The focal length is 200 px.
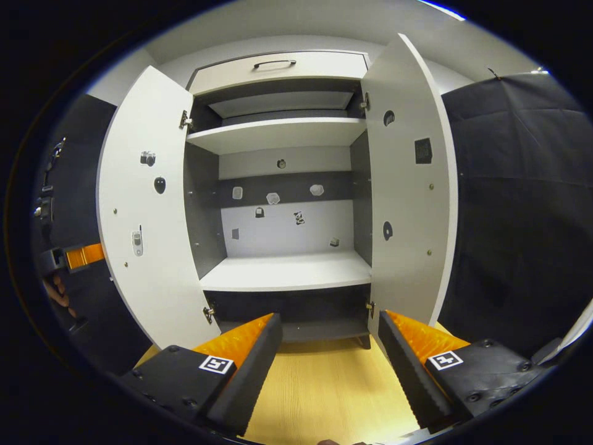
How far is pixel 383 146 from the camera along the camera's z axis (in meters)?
0.334

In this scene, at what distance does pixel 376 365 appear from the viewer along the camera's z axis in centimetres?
41.0

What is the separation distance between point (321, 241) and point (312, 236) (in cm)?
3.9

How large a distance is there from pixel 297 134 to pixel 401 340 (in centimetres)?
57.5

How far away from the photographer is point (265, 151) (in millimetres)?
679

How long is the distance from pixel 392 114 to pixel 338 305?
65.8 centimetres

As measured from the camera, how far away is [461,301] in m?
0.686

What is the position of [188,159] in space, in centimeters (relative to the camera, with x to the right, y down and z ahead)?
(-31.5, -20.3, 48.0)

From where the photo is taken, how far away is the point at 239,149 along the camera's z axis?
2.125ft

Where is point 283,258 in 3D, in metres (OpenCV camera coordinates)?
(-0.049, 0.144, 0.688)

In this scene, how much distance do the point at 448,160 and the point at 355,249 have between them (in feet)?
1.881

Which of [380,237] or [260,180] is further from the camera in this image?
[260,180]

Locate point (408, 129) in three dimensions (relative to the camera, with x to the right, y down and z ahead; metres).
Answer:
(0.161, -0.162, 0.231)

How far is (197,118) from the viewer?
0.476 m

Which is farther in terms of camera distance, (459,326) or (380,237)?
(459,326)

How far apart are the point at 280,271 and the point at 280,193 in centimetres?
30.8

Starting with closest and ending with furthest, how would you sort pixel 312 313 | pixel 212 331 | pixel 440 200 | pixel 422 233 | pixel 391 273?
pixel 440 200, pixel 422 233, pixel 391 273, pixel 212 331, pixel 312 313

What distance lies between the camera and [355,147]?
0.593 meters

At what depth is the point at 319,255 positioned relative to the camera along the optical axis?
0.687 meters

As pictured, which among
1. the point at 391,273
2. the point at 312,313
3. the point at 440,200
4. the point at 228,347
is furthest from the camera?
the point at 312,313

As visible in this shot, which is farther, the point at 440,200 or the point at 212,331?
the point at 212,331

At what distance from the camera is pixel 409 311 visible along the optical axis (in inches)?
10.20

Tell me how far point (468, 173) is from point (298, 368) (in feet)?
3.843
